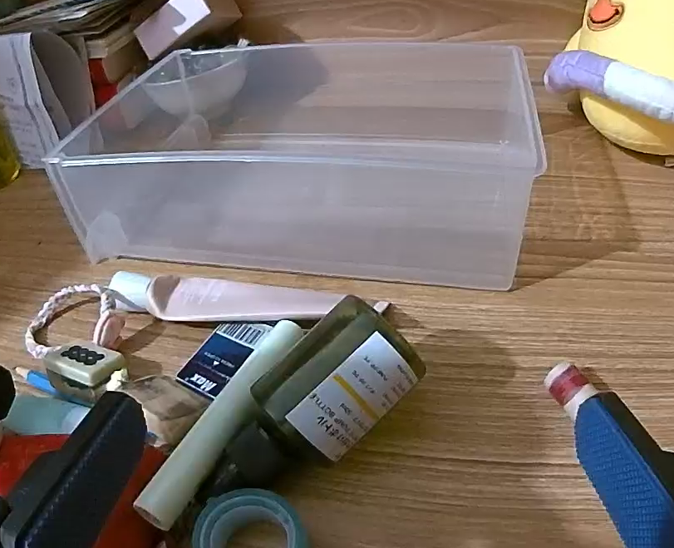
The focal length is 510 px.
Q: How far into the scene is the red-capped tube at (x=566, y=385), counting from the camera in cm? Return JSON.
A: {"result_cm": 19.1}
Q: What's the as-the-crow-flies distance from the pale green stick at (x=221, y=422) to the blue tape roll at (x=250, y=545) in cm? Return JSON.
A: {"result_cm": 4.8}
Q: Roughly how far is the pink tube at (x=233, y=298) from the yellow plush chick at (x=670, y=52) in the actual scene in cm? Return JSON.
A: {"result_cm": 28.6}
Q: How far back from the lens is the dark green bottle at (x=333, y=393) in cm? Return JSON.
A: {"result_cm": 16.5}
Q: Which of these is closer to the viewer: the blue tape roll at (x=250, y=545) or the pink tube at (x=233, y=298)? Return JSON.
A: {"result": "blue tape roll"}
